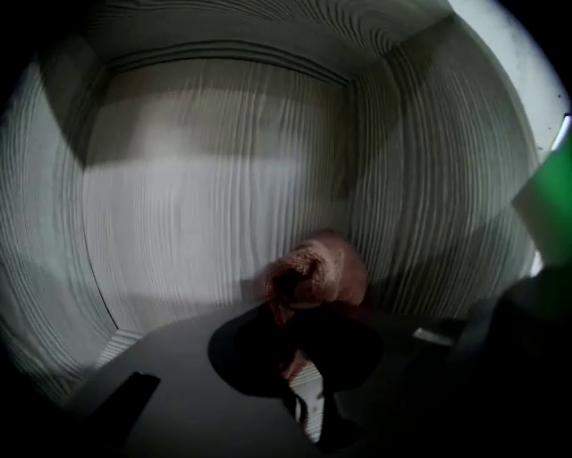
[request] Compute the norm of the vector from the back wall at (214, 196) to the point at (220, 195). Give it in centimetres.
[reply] around 0.4 centimetres
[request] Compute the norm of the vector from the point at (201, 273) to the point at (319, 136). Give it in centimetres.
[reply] around 14.4 centimetres
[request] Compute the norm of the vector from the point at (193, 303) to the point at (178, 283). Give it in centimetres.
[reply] around 2.0 centimetres
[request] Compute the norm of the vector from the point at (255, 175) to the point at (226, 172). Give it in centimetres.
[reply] around 2.0 centimetres
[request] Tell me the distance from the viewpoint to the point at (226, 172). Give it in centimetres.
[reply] around 8.3 centimetres
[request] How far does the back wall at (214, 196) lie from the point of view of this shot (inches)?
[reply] around 3.2 inches
